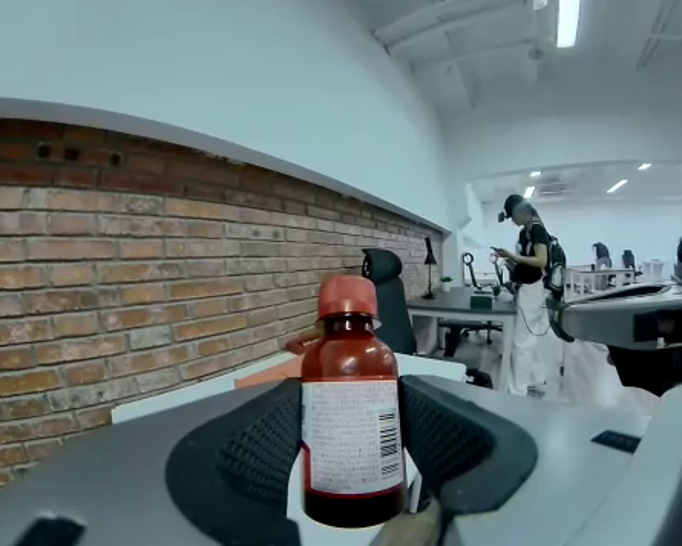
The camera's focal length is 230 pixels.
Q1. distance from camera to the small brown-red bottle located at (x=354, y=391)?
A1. 8.3 centimetres.

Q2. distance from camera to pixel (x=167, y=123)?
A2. 40.3 centimetres.

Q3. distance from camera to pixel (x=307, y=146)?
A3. 75.6 centimetres.

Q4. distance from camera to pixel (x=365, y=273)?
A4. 116.8 centimetres.

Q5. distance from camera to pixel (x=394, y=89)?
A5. 142.2 centimetres.

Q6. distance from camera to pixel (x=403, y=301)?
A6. 127.7 centimetres.

